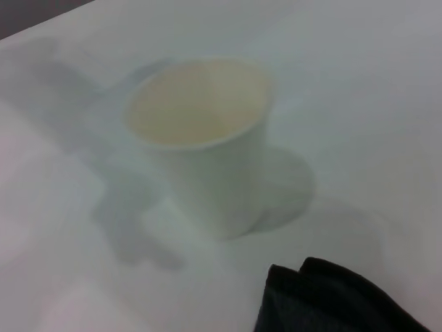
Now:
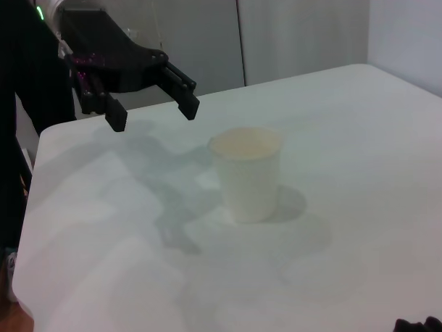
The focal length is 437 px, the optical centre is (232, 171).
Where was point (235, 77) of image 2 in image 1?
out of view
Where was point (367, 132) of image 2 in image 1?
[364, 13]
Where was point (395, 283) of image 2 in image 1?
out of view
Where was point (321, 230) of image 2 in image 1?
[363, 221]
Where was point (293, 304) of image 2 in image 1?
out of view
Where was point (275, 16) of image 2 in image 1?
out of view
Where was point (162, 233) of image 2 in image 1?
[89, 290]
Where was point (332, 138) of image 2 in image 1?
[316, 34]
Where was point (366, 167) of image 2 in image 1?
[387, 76]
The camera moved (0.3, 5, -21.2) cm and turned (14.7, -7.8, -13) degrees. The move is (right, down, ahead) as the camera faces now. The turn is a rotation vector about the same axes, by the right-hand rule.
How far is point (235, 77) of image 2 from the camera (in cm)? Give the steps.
In image 1: out of view, so can't triangulate
Estimated depth: about 214.8 cm
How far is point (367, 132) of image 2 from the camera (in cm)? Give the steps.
In image 1: (364, 13)
Lens distortion: small
Without the rotation = (364, 13) rotated by (-14.7, 7.8, 13) degrees = (444, 165)
Parallax in x = 444 - 367 = 77 px
Pixels from centre = 444 - 232 = 212 px
Depth = (focal length * move right - pixels from centre * move ahead) / parallax = (437 * 0.3 - 212 * (-21.2)) / 77 = (131.1 - (-4494.4)) / 77 = 4625.5 / 77 = 60.1 cm
